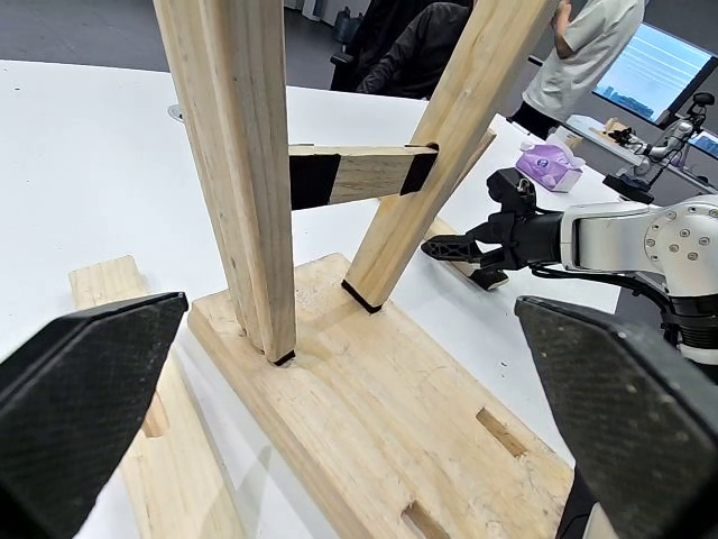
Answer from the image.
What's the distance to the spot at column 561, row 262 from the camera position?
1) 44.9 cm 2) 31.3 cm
2
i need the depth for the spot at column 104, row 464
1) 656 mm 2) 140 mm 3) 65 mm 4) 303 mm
3
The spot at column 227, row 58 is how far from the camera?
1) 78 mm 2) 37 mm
1
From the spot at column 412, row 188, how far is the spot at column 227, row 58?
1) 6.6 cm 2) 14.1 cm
2
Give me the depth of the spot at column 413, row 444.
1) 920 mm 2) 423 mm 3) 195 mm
3
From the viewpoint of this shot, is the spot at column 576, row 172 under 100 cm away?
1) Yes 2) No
1
